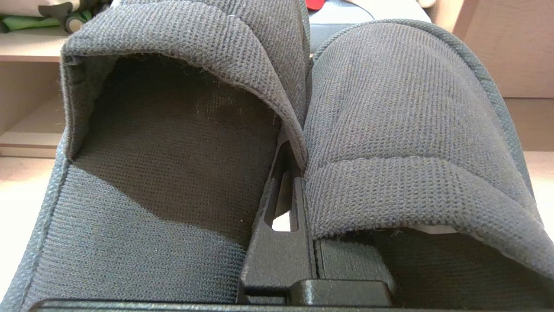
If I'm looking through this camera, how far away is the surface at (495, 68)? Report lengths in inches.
roughly 50.4 in
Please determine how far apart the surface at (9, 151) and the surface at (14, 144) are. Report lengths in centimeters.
roughly 3.9 cm
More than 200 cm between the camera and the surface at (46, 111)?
no
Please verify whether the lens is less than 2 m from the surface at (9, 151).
yes
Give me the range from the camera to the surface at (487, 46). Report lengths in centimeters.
roughly 122.0 cm
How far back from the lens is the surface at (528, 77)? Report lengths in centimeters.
roughly 130.5 cm
